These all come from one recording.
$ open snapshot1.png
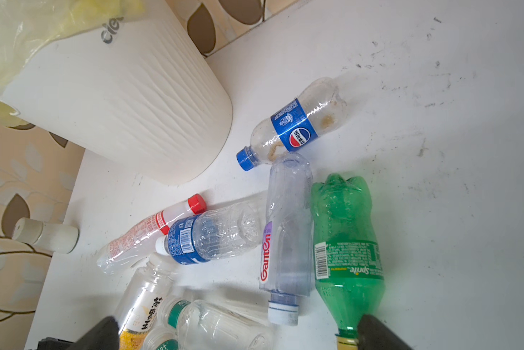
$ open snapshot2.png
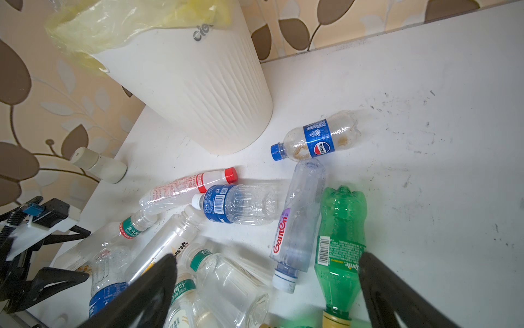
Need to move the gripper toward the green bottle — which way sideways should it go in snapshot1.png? Right
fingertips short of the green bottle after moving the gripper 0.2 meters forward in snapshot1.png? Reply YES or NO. NO
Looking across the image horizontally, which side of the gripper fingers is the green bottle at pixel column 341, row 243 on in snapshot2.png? Right
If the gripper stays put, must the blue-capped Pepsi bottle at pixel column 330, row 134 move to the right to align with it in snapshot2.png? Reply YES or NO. NO
